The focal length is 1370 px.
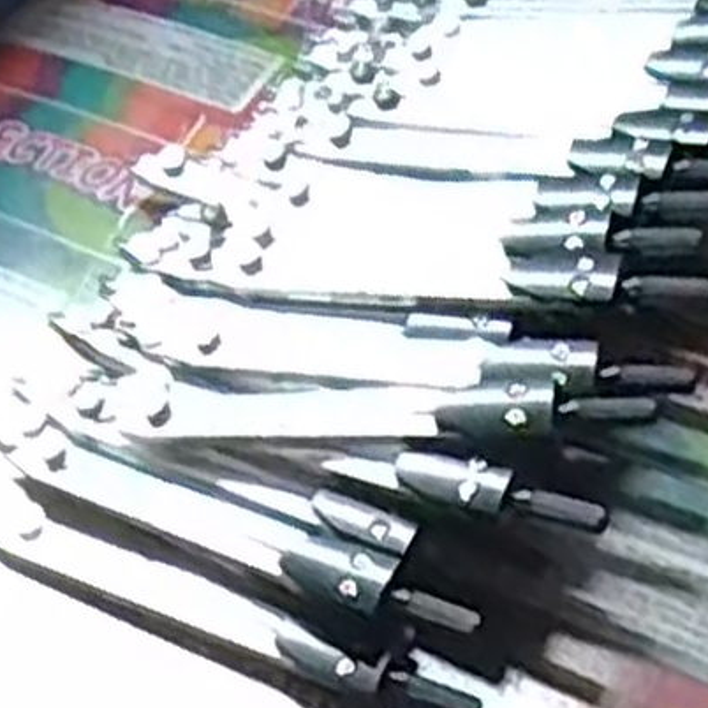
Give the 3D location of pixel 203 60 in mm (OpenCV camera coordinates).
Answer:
(-46, -89, 413)

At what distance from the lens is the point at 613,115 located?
1.080ft

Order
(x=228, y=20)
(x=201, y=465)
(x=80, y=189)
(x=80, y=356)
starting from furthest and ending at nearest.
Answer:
1. (x=228, y=20)
2. (x=80, y=189)
3. (x=80, y=356)
4. (x=201, y=465)

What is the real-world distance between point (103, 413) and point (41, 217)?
0.281 ft

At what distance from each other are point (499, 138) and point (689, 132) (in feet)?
0.143

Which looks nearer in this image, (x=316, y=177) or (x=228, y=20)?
(x=316, y=177)

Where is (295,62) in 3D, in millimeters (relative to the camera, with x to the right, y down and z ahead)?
(-18, -86, 406)

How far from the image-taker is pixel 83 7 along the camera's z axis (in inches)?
17.05

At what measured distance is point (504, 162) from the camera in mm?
326

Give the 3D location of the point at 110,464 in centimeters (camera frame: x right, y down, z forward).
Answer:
(-5.4, 2.4, 30.2)

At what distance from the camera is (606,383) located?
10.93 inches

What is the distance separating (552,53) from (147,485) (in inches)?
6.06

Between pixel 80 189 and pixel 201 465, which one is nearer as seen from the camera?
pixel 201 465

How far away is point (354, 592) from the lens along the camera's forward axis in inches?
10.50

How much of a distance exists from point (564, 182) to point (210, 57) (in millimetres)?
145

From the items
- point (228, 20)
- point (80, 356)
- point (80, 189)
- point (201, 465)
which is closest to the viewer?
point (201, 465)

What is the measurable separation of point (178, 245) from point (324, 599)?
0.352 feet

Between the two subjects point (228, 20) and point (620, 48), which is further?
point (228, 20)

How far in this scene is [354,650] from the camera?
0.880 feet

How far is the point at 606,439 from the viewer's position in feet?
1.033

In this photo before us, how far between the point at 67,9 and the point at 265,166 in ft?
0.393

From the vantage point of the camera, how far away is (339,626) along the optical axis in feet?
0.882

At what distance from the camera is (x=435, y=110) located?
353 mm
